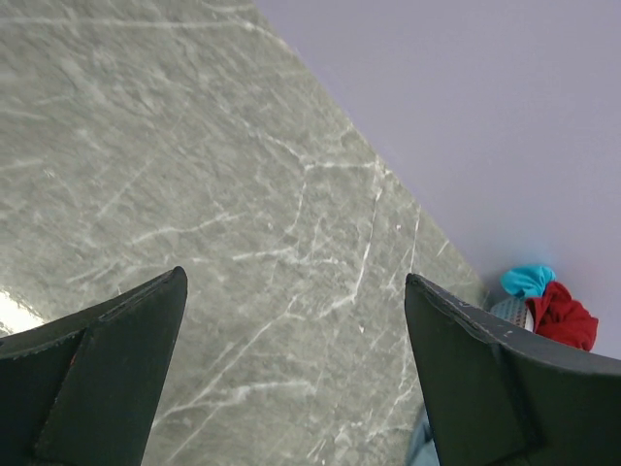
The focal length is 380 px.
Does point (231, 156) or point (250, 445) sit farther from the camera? Point (231, 156).
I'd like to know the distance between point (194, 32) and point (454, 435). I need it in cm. 49.8 centimeters.
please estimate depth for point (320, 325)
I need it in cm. 44.3 centimeters.
